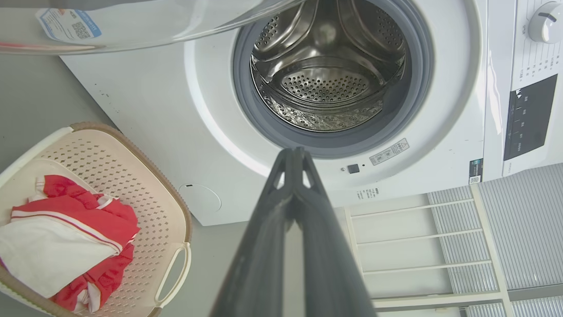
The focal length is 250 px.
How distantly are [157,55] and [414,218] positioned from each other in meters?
1.71

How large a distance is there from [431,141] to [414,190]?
0.12 m

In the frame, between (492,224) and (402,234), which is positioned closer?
(492,224)

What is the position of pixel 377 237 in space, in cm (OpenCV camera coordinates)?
(66.1, 54.3, 173.3)

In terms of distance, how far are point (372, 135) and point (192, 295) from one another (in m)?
0.62

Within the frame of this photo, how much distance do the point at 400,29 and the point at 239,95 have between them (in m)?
0.30

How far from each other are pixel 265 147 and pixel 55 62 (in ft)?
1.46

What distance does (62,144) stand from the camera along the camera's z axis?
0.41 metres

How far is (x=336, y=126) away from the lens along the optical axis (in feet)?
1.79

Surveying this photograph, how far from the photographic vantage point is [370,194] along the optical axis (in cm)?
56.1

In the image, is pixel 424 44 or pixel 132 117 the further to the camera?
pixel 132 117

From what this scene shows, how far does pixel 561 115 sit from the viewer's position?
0.41 m

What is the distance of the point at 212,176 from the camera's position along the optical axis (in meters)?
0.61

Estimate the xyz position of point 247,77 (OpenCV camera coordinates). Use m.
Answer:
(-0.062, -0.149, 0.461)

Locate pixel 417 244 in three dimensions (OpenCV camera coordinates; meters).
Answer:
(0.851, 0.543, 1.552)

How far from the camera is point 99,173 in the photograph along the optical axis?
1.592ft

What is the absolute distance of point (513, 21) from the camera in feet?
1.05

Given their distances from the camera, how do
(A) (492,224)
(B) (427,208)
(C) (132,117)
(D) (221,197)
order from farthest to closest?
1. (B) (427,208)
2. (A) (492,224)
3. (D) (221,197)
4. (C) (132,117)

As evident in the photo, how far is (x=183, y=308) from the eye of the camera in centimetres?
67.0

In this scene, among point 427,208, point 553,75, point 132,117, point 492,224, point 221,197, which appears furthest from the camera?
point 427,208

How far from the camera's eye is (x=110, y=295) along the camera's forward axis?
0.47 metres

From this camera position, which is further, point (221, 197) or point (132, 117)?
point (221, 197)

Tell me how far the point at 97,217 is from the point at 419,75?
59.5 centimetres
